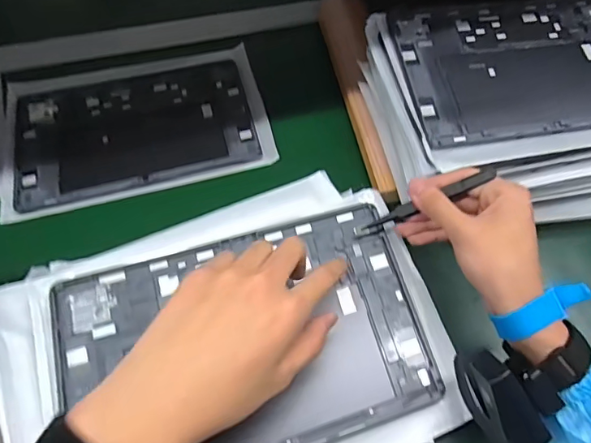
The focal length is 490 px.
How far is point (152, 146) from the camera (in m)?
0.564
